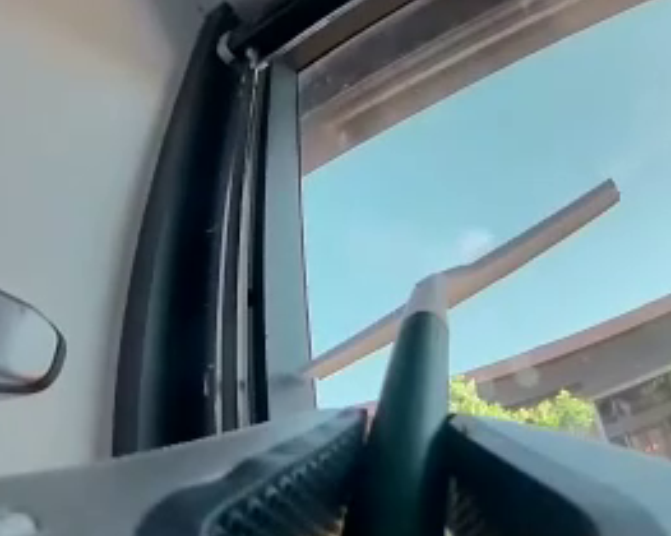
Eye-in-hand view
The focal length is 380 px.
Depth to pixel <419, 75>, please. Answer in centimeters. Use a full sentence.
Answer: Pixel <419, 75> appears at a camera distance of 41.7cm.
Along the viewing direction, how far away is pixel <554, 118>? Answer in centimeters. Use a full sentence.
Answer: Seen from the camera, pixel <554, 118> lies at a depth of 31.7cm.
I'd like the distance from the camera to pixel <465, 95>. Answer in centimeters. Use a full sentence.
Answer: The z-distance from the camera to pixel <465, 95> is 38.2cm.
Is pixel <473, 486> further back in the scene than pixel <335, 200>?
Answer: Nope.
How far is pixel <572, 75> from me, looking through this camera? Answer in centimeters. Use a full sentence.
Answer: Pixel <572, 75> lies at roughly 31.2cm from the camera.
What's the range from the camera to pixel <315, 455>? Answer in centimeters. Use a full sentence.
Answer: Pixel <315, 455> lies at roughly 8.8cm from the camera.
